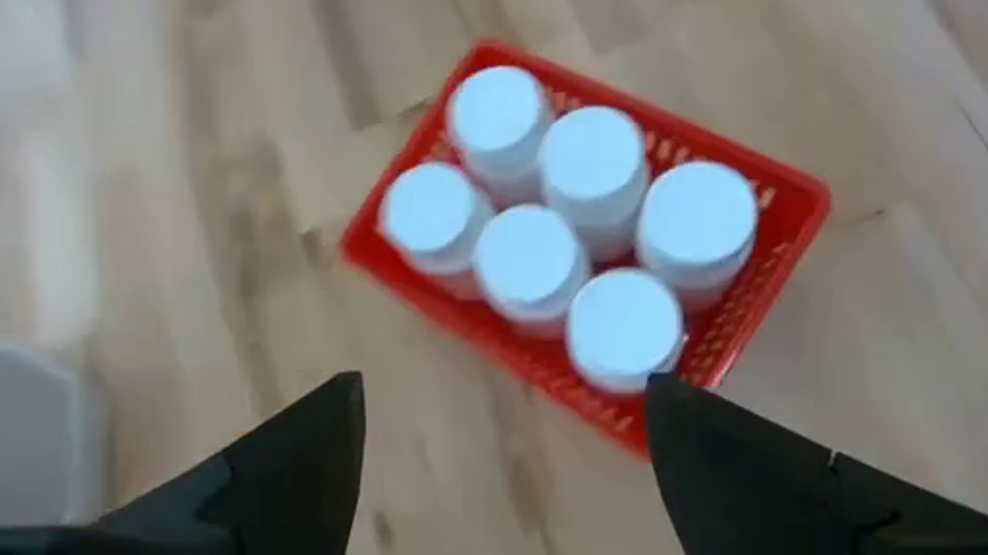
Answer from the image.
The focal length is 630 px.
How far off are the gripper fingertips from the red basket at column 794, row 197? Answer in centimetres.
16.6 cm

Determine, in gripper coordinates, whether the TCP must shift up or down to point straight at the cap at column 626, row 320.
down

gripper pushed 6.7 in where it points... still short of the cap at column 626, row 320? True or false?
false

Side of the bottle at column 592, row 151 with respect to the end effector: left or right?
right

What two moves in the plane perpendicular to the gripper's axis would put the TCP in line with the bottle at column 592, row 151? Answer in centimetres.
right by 4.0 cm, up by 2.6 cm

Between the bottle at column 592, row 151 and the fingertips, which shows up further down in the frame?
the fingertips

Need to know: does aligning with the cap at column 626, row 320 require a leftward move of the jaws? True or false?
false

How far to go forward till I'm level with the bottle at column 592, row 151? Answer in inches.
5.1 in

